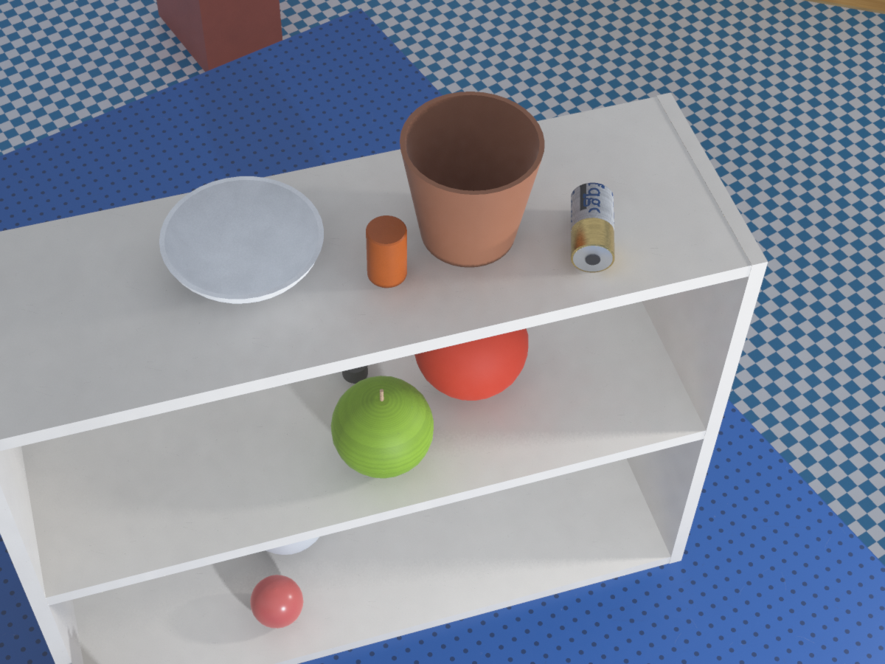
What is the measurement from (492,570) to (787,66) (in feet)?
5.396

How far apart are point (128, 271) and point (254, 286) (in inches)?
3.05

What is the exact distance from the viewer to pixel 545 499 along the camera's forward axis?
1.214m

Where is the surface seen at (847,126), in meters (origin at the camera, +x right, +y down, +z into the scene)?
(0.673, -0.341, 2.494)

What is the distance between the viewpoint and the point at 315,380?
41.89 inches

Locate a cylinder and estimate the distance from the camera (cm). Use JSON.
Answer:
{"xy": [386, 251], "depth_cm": 86.1}

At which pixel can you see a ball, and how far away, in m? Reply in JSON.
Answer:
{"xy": [276, 601], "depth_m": 1.111}

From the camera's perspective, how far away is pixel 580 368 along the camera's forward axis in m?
1.074

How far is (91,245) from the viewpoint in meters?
0.904

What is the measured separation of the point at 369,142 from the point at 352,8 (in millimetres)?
1247

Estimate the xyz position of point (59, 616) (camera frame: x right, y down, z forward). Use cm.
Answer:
(-25.9, 19.3, 101.7)

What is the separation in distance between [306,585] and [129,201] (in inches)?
17.79

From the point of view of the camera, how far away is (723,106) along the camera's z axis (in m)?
2.518

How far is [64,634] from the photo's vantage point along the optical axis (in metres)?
1.024

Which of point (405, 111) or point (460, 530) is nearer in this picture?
point (460, 530)

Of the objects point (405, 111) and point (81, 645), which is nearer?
point (81, 645)

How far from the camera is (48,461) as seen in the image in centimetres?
101.8

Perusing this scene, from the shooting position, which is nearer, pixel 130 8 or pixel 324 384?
pixel 324 384

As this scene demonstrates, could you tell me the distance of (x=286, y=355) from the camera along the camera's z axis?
85.6 cm
